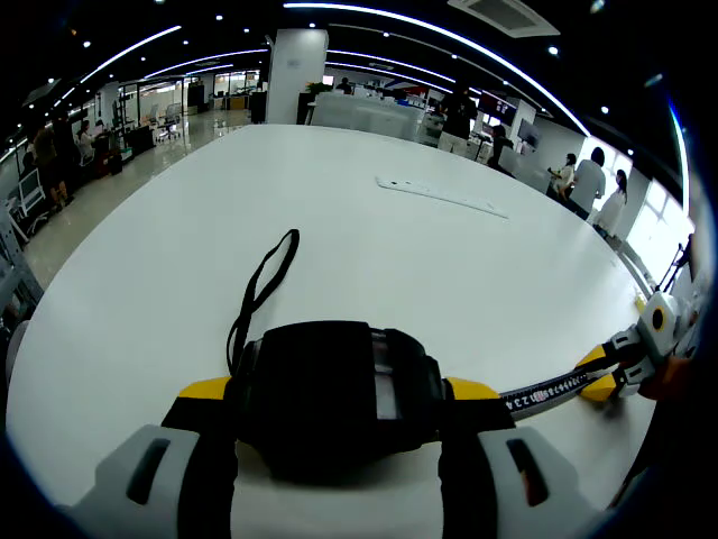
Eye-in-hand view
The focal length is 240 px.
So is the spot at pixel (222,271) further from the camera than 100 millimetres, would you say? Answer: yes
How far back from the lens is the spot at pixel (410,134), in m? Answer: 0.868 metres
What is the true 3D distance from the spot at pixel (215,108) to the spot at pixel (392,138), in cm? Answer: 616.8 centimetres
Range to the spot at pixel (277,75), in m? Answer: 3.384 metres
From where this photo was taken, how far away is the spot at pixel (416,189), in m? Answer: 0.405 metres
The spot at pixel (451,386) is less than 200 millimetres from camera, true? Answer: yes
